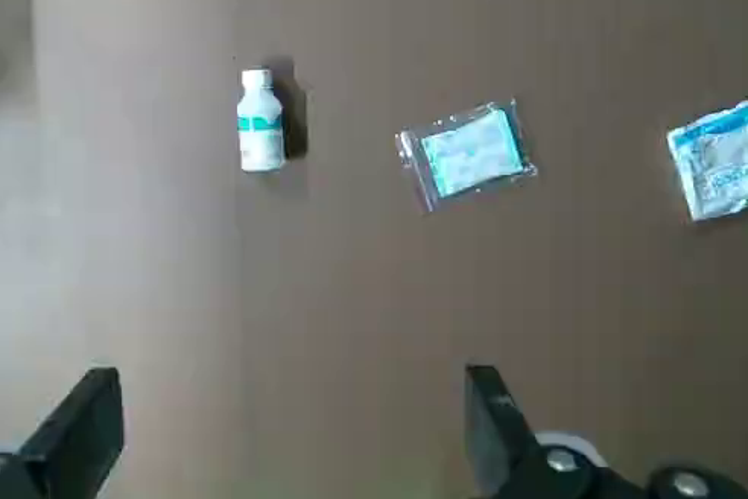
- Is the breadth of the small bottle @ (x=259, y=108) smaller than 24 mm? True or false?
- false
- How long is the small bottle @ (x=259, y=108) in reality? Roughly is fine. Tell me briefly.
- About 100 mm.
